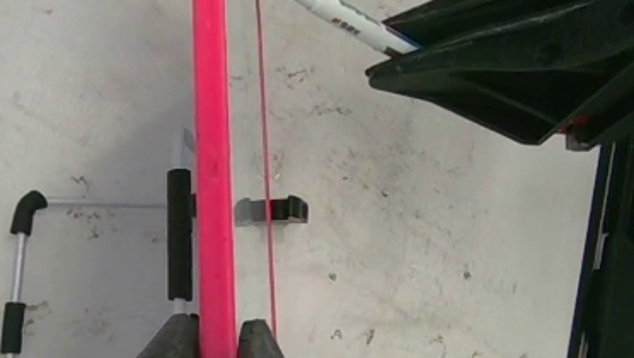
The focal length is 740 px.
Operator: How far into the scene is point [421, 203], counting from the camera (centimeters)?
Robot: 52.8 cm or so.
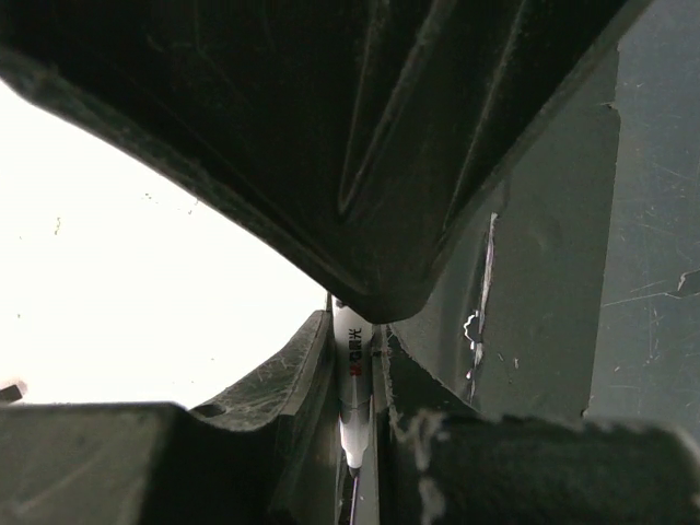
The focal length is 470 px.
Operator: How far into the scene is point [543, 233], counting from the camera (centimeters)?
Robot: 27.3 cm or so.
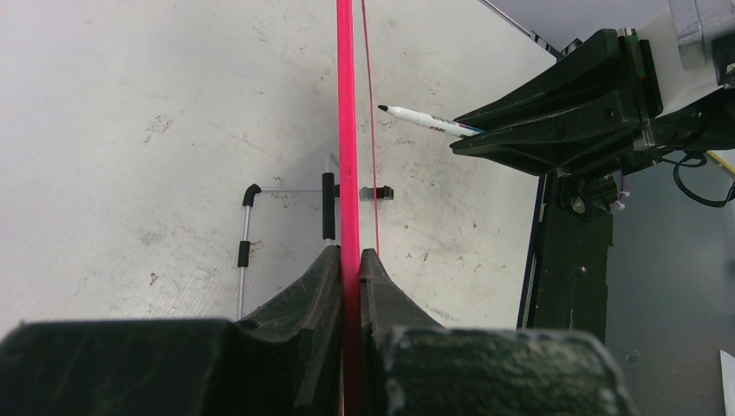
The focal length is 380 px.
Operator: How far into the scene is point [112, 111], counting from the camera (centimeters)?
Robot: 37.1 cm or so.
